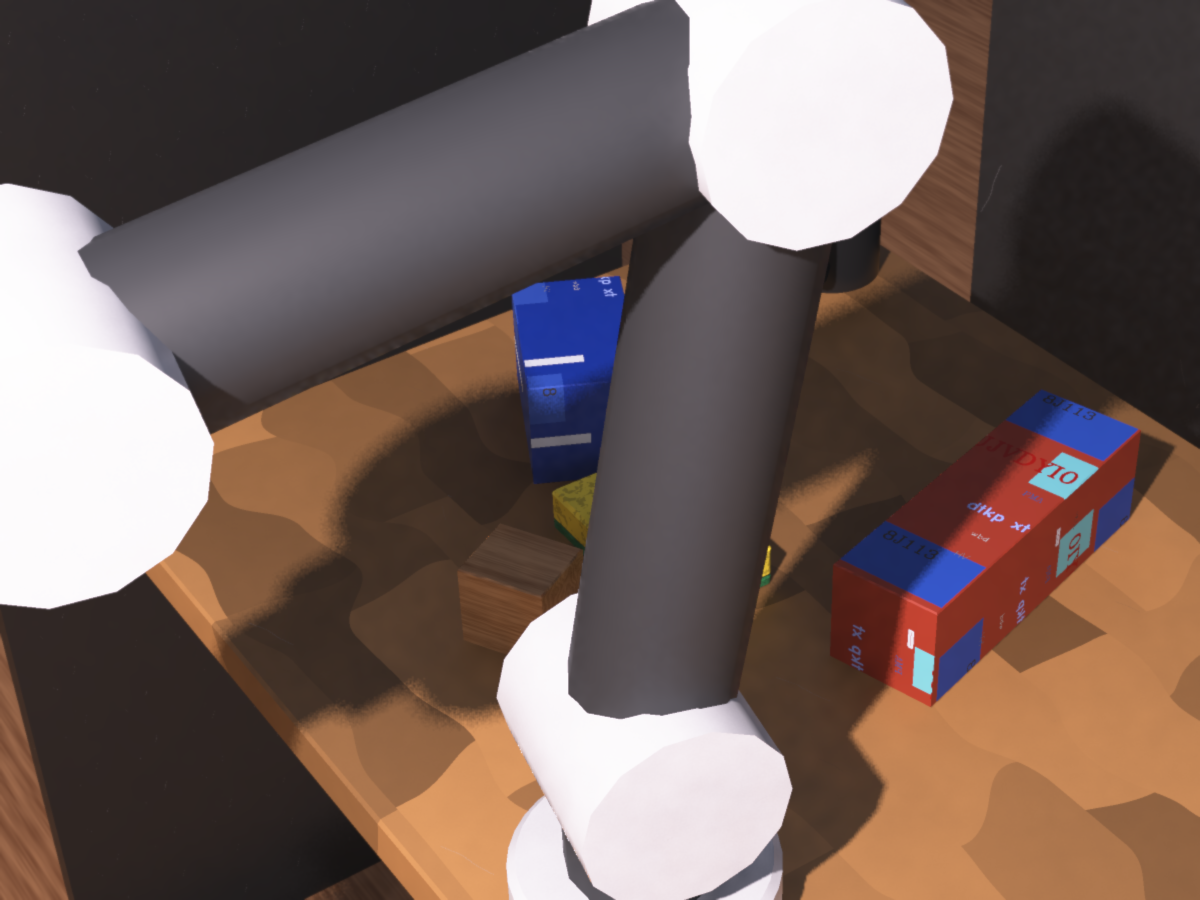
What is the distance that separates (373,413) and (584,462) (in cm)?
15.2

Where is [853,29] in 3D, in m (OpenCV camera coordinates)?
(0.086, -0.143, 0.761)

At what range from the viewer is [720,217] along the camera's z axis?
32.01 inches

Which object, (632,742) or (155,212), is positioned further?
(632,742)

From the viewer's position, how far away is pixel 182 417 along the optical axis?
2.278 feet

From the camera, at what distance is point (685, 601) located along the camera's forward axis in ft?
2.966

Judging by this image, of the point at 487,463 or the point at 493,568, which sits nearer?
the point at 493,568

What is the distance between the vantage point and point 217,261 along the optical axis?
28.21 inches

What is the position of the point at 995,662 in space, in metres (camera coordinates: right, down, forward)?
(0.209, 0.112, 1.183)

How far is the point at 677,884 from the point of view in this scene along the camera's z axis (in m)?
0.973

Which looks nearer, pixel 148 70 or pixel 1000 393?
pixel 1000 393

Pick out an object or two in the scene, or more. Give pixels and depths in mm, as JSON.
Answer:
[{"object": "box", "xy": [982, 546], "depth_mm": 1160}]

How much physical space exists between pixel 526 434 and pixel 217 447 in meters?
0.189

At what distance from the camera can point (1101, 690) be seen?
116.3 cm

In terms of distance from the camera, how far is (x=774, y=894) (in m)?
1.016

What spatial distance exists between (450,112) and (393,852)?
47.0 cm

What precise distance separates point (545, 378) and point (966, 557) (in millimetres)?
276

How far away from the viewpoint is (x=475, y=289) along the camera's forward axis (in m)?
0.758
